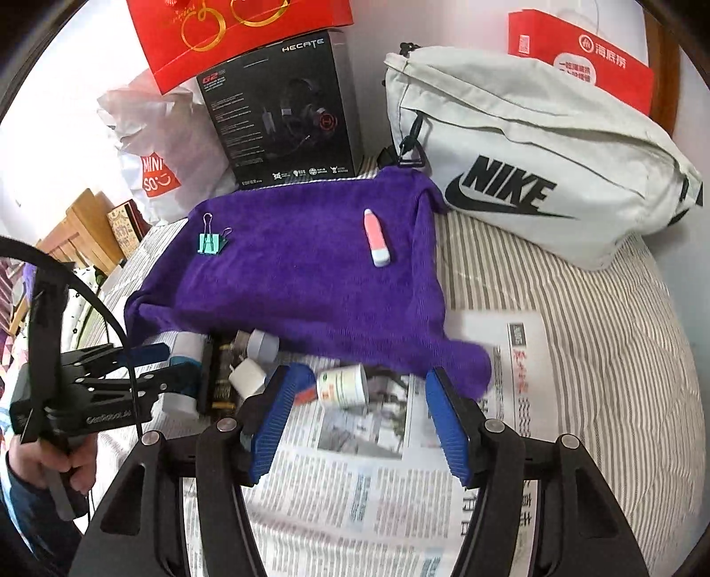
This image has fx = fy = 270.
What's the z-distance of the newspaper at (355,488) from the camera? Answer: Roughly 15 cm
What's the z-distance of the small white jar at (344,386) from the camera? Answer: Roughly 17 cm
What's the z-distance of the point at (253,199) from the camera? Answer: Roughly 34 cm
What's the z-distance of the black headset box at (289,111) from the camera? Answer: Roughly 30 cm
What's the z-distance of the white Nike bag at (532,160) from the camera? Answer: Roughly 19 cm
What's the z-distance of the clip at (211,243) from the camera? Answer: Roughly 31 cm
